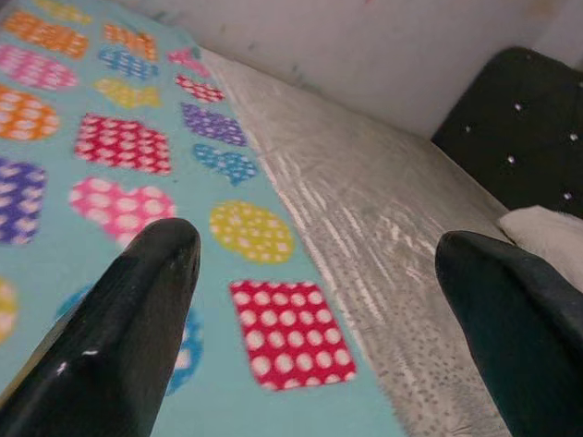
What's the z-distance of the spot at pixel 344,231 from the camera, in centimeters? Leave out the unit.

69.5

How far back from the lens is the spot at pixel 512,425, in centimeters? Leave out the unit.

7.2

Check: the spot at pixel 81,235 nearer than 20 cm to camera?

no

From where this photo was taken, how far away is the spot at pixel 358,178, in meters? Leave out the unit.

0.952

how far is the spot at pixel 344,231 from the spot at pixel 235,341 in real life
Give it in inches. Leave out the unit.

14.1

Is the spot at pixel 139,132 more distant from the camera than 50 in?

no

